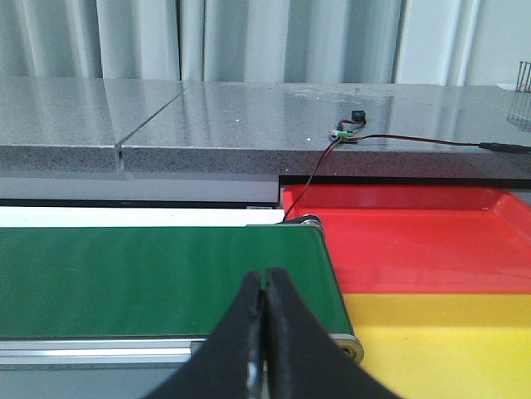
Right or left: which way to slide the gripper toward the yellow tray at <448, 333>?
right
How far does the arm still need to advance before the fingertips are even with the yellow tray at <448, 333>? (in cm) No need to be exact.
about 20 cm
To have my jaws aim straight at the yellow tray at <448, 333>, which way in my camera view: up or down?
down
